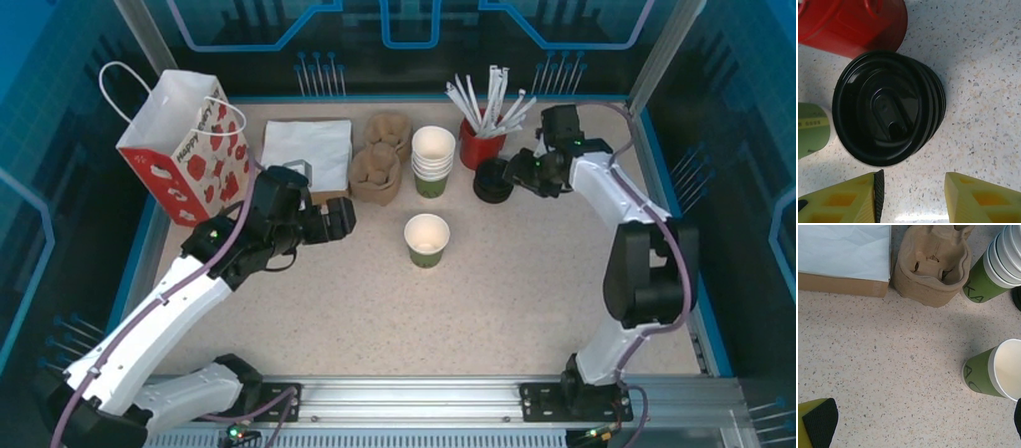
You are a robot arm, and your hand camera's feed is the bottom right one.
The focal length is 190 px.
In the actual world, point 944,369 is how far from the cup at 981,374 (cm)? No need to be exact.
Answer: 8 centimeters
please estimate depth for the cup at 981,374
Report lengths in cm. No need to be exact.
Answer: 27 centimeters
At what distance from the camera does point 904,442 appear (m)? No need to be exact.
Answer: 0.29 meters
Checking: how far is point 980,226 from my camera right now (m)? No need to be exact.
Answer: 0.46 meters
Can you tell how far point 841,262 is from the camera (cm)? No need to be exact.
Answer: 28 centimeters
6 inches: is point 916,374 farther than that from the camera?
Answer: Yes
